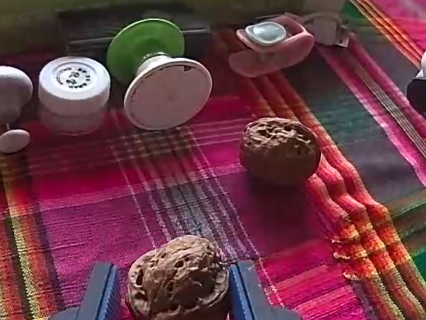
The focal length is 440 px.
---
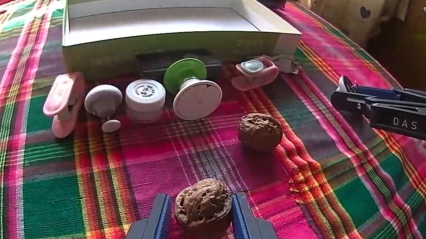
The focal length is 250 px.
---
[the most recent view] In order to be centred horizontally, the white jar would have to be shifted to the right.
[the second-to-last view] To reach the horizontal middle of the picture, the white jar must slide right.
